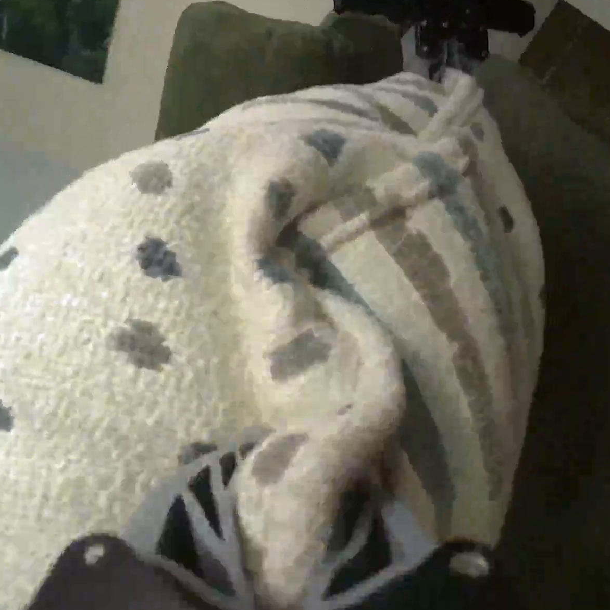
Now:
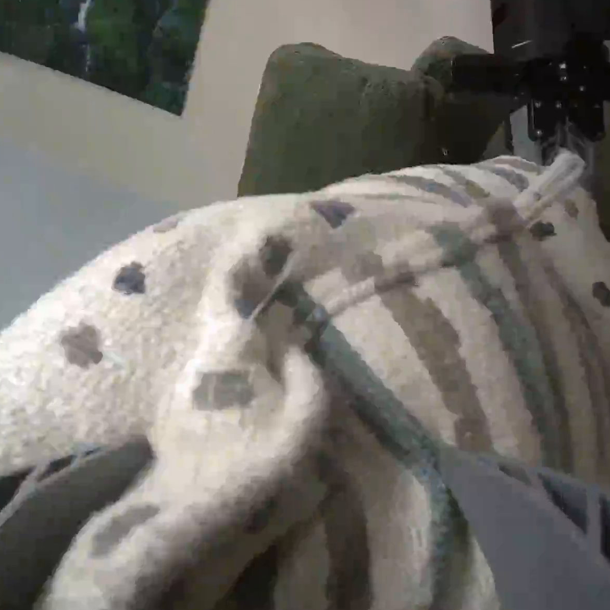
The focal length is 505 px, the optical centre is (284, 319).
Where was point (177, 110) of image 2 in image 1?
[97, 77]
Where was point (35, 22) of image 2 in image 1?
out of view
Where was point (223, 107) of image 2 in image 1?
[145, 74]
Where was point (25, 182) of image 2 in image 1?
out of view
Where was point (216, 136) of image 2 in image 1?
[138, 104]
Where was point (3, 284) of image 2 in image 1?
out of view
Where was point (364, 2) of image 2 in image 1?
out of view
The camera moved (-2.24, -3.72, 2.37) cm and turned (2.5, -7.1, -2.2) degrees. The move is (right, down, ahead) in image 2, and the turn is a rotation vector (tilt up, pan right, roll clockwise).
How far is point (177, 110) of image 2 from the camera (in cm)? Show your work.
In image 1: (97, 77)
Lens distortion: too large to triangulate
Depth by eye ≈ 162.3 cm
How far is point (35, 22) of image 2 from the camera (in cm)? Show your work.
In image 1: out of view, so can't triangulate
Depth by eye ≈ 147.8 cm
